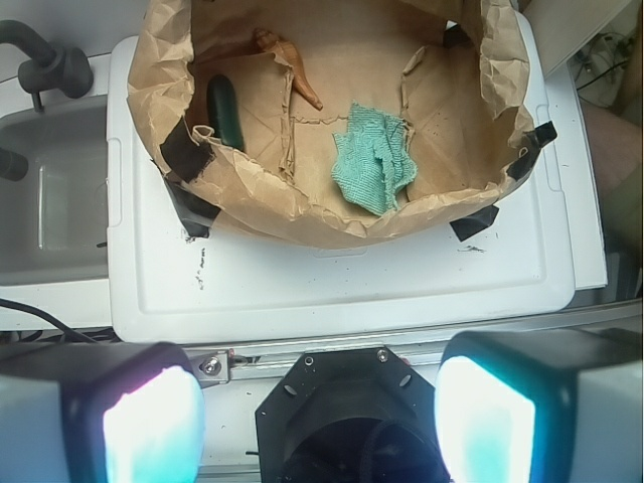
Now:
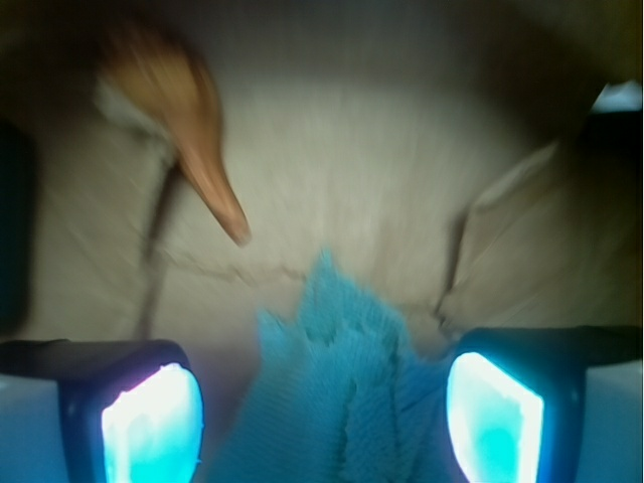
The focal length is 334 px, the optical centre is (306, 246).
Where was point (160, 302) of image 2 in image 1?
[294, 136]
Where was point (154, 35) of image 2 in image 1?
[276, 38]
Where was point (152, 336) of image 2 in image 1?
[295, 149]
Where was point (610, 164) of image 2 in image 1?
[456, 50]
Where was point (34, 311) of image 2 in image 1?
[246, 148]
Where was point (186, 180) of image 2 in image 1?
[295, 90]
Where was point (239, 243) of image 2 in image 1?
[319, 109]
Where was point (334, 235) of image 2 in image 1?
[354, 100]
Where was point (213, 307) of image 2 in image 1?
[315, 134]
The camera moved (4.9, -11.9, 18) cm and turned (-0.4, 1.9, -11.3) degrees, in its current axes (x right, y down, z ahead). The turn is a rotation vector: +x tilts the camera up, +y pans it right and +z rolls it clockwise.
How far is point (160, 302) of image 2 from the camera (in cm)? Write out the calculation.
Same point in image 1: (294, 136)
Lens distortion: small
Without the rotation = (294, 136) rotated by (0.4, -1.9, 11.3) degrees = (305, 132)
Shift in y = 132 - 302 = -170 px
Pixels from centre = 132 - 246 = -114 px
Depth = (focal length * move down - pixels from centre * move ahead) / shift = (334 * (-11.9) - (-114) * 18) / (-170) = (-3974.6 - (-2052)) / (-170) = -1922.6 / (-170) = 11.3 cm
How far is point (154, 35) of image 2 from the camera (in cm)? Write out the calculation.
Same point in image 1: (276, 38)
Lens distortion: too large to triangulate
Depth: about 10.0 cm
